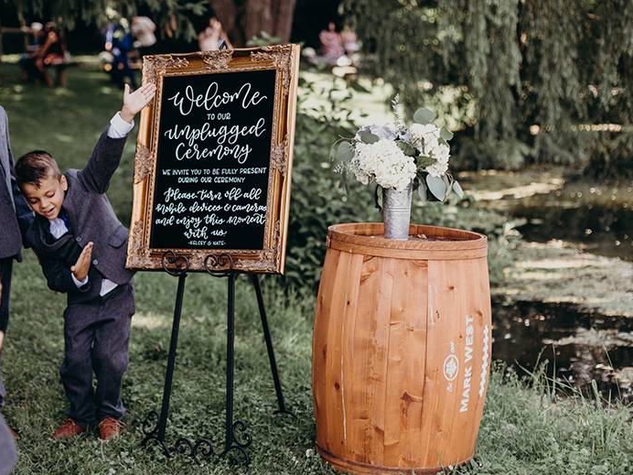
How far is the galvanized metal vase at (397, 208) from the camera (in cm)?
374.0
